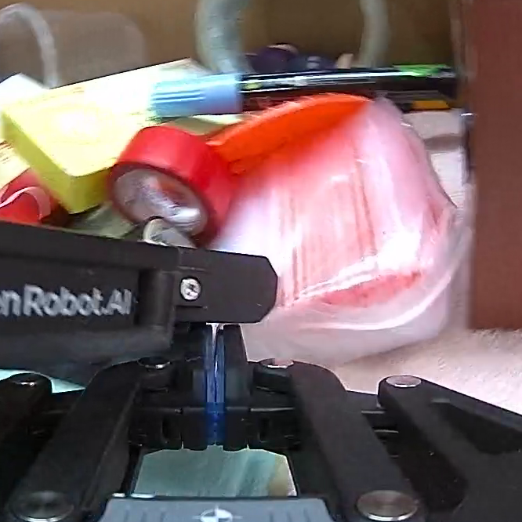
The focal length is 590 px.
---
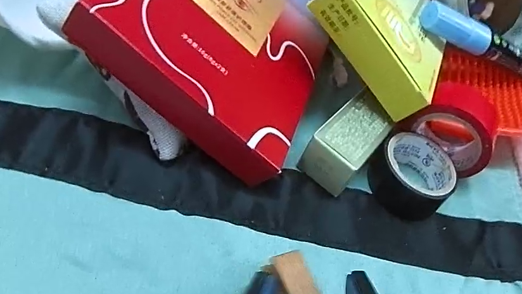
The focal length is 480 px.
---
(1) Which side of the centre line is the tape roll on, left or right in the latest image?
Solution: right
